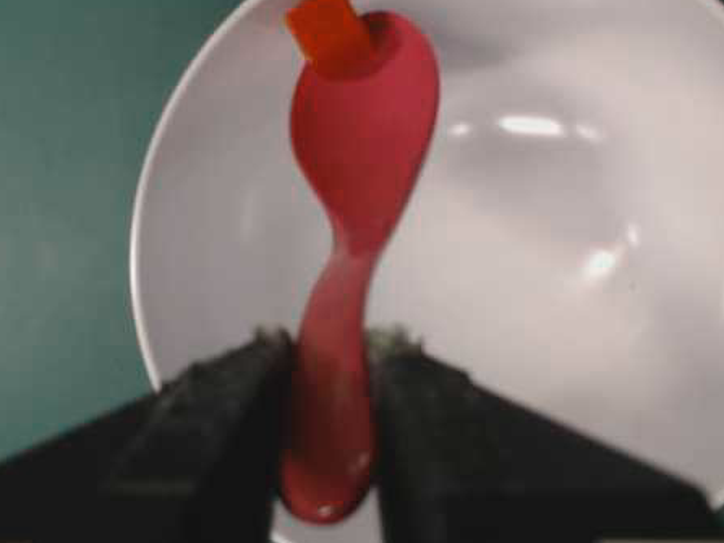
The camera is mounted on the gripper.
| the surface at (x=39, y=179) camera depth (millimeters) | 269 |
| the surface at (x=183, y=201) camera depth (millimeters) | 223 |
| the surface at (x=614, y=522) camera depth (millimeters) | 84 |
